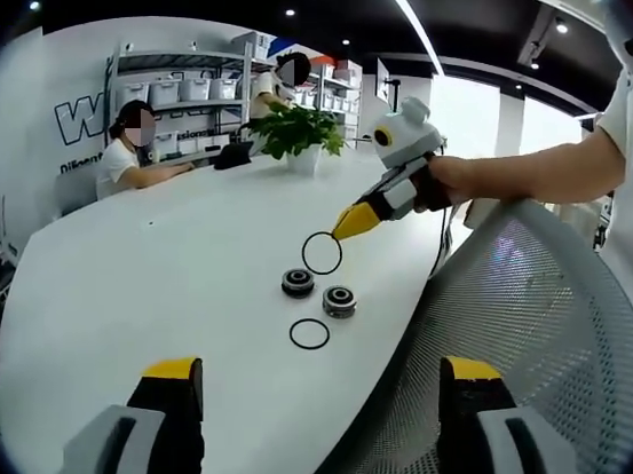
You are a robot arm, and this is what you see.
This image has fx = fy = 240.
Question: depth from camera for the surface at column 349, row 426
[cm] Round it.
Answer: Close to 16 centimeters.

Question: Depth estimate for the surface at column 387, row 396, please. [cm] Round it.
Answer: I'd estimate 19 centimeters.

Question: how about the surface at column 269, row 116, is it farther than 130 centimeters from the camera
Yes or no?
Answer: no

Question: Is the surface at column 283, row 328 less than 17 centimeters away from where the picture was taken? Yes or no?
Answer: no

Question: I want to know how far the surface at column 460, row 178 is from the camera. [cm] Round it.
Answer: It's 25 centimeters away.

